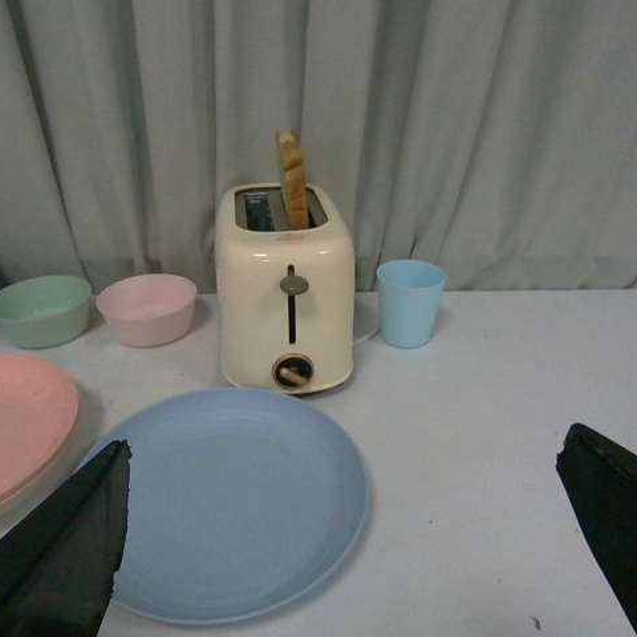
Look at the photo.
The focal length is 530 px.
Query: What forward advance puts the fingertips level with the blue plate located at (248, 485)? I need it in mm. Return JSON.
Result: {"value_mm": 233}
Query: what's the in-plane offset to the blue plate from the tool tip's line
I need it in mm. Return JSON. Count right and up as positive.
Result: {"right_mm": -35, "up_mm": -261}
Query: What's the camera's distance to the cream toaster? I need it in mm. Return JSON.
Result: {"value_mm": 456}
